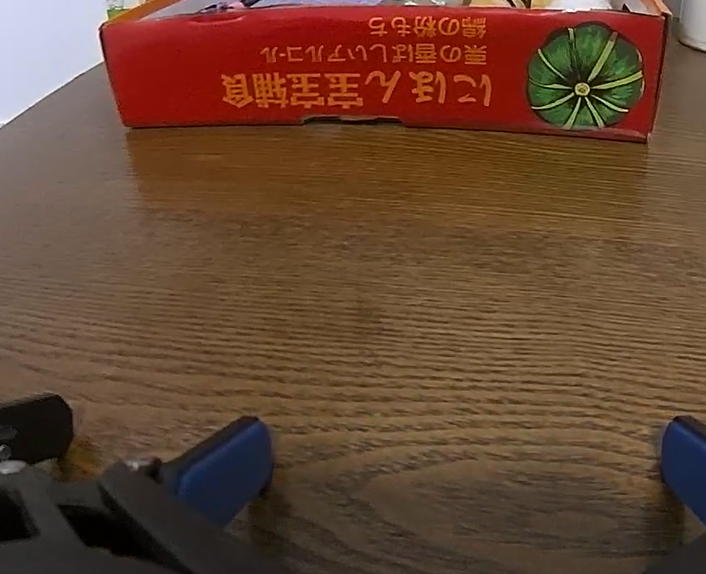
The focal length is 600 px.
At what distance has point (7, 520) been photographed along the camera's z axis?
0.07m

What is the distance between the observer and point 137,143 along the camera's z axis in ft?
1.14

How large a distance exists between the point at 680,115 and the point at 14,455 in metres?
0.36

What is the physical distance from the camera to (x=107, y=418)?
0.18m

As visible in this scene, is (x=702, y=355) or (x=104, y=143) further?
(x=104, y=143)

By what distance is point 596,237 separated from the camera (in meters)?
0.22

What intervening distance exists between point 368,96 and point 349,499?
223mm

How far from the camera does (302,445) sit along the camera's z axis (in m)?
0.16

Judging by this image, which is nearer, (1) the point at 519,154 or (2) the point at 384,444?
(2) the point at 384,444

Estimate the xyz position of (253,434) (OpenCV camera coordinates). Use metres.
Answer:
(-0.022, 0.032, 0.129)

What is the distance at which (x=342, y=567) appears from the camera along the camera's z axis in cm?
13.2

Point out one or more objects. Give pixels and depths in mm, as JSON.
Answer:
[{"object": "box", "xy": [386, 80], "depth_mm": 299}]

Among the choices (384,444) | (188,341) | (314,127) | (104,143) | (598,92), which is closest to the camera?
(384,444)

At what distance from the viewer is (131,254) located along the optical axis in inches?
9.77

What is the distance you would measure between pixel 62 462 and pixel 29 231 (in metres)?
0.16

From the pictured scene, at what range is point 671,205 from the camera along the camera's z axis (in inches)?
9.19

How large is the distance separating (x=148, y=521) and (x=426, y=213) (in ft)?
0.63

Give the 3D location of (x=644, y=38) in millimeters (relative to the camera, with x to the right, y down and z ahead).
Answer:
(133, -119, 244)
